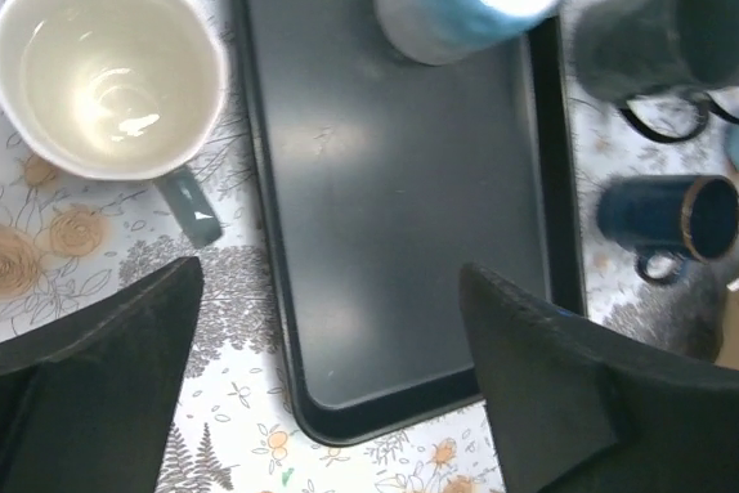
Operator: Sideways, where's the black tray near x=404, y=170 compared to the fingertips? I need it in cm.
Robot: 5.0cm to the right
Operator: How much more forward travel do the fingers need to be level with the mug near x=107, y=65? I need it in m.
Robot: ~0.159m
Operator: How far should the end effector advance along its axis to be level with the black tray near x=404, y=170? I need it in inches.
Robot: ~6.6in
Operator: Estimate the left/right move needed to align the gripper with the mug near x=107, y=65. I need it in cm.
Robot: 12.6cm to the left
